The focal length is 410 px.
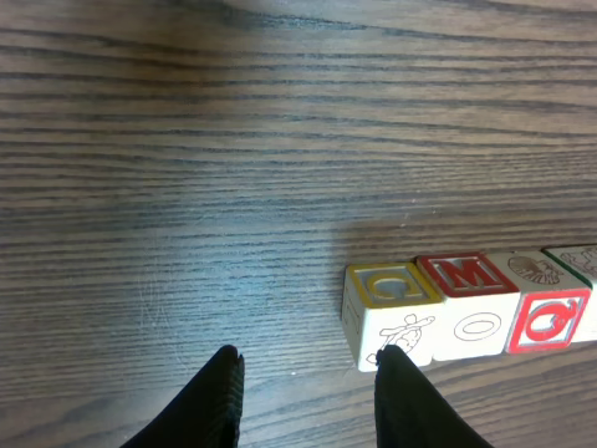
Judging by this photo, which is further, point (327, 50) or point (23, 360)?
point (23, 360)

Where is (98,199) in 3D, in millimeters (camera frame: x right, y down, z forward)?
(-69, -8, 139)

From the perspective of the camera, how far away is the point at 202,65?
0.413ft

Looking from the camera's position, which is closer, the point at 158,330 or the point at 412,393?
the point at 412,393

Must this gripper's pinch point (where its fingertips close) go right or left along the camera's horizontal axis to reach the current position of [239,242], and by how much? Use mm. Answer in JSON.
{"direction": "left", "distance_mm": 23}

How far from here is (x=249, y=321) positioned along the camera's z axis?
172mm

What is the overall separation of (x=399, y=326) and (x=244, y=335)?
0.068m

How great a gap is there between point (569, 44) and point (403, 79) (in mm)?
61

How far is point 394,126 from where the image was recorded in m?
0.144

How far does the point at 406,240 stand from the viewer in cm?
16.6

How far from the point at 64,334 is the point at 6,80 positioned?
0.316ft

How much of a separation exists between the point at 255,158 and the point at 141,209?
4.4cm

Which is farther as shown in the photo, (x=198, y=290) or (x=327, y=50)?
(x=198, y=290)

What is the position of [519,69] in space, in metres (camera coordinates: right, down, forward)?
(0.078, -0.055, 0.141)

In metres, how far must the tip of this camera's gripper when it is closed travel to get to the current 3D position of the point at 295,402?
0.117

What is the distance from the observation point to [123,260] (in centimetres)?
15.1

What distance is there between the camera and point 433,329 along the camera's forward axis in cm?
14.9

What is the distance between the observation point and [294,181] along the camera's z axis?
0.483ft

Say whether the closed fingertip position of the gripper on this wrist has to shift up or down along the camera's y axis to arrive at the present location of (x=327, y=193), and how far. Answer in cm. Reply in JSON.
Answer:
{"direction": "up", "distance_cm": 4.5}

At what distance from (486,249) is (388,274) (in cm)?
4.9

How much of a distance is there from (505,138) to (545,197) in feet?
0.116

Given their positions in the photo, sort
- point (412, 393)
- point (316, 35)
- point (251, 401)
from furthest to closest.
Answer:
point (251, 401) → point (316, 35) → point (412, 393)

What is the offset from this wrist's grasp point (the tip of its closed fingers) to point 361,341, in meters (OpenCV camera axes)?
(0.023, 0.009, 0.053)

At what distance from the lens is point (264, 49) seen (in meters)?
0.126

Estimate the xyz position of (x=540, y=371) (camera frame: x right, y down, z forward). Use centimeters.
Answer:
(13.2, 8.1, 21.7)

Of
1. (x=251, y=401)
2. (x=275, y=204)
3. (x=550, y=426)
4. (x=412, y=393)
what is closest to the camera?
(x=412, y=393)

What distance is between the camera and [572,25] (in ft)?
0.450
